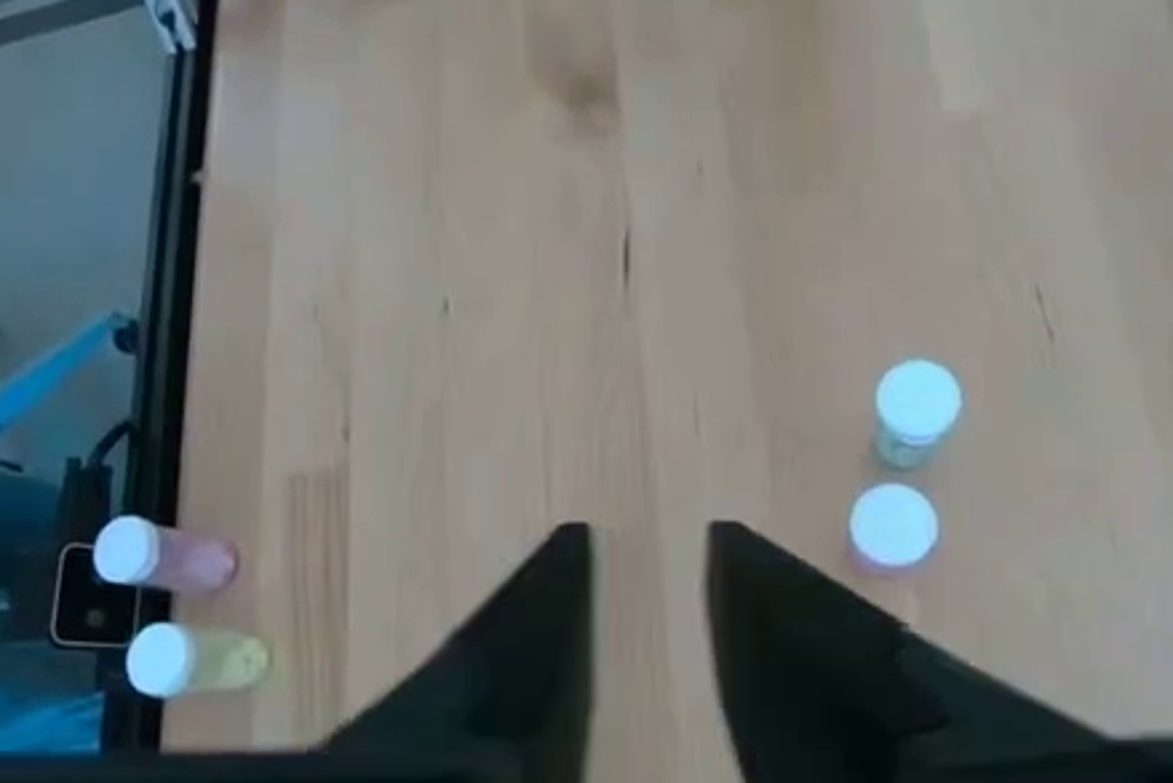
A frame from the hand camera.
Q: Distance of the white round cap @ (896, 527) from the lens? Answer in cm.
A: 27.5 cm
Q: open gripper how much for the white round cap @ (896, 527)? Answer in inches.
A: 1.0 in
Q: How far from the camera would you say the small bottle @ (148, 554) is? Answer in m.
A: 0.349 m
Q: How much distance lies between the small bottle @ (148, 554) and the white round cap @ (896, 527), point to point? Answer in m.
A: 0.288 m
